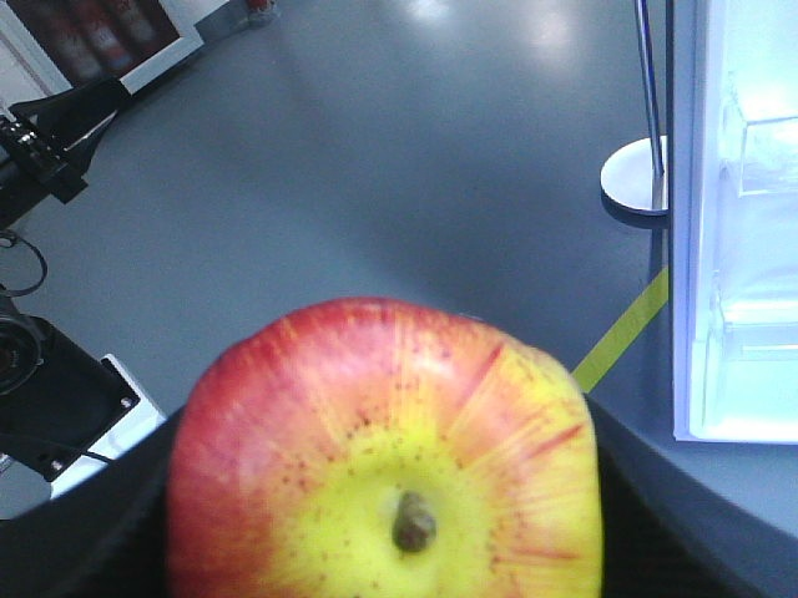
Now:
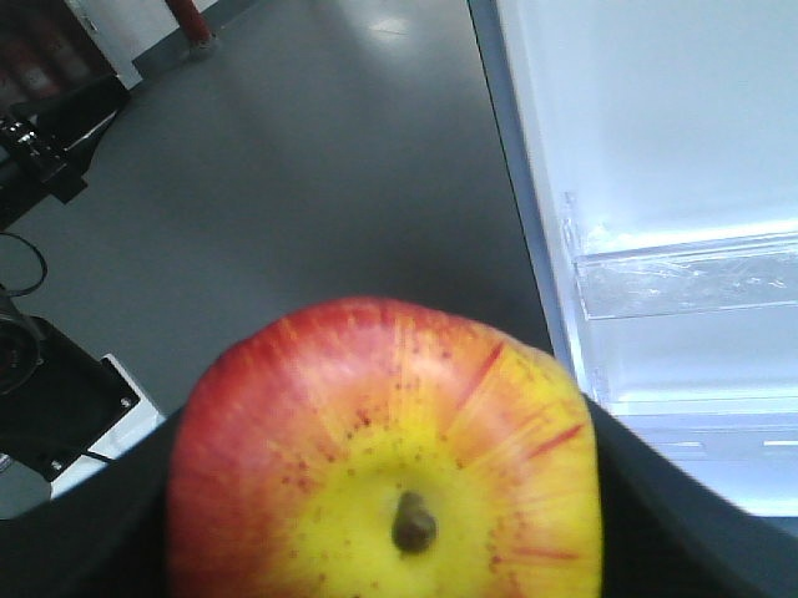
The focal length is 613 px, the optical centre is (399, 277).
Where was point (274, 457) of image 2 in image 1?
moved
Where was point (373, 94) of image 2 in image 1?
[435, 56]
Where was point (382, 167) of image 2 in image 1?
[447, 125]
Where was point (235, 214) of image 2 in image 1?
[301, 170]
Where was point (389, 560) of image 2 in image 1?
moved
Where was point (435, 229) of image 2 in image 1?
[504, 182]
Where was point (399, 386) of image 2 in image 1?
moved
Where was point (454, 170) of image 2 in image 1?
[521, 126]
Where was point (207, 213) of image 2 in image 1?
[274, 169]
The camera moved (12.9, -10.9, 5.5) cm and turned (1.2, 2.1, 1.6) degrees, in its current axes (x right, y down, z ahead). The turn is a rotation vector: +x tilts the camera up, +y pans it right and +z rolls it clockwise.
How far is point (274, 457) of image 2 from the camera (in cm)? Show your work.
Match in image 1: it moved, so can't triangulate
Estimated depth ≈ 7.8 cm
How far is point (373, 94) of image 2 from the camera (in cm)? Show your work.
Match in image 1: (435, 56)
Lens distortion: small
Corrected for the turn = (435, 56) rotated by (-1.2, -2.1, -1.6) degrees = (406, 70)
Disparity in x = 406 - 373 = 33 px
Pixels from centre = 406 - 399 = 7 px
Depth = (focal length * move right - pixels from centre * move ahead) / disparity = (613 * 12.9 - 7 * 5.5) / 33 = (7907.7 - 38.5) / 33 = 7869.2 / 33 = 238.5 cm
